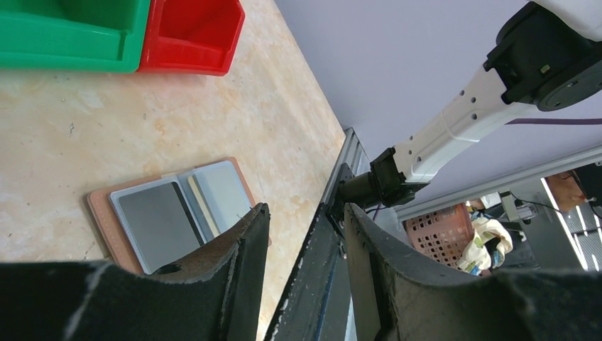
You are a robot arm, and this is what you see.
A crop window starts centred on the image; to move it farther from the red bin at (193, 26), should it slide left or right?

Right.

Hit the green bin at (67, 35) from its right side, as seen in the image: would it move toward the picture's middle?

No.

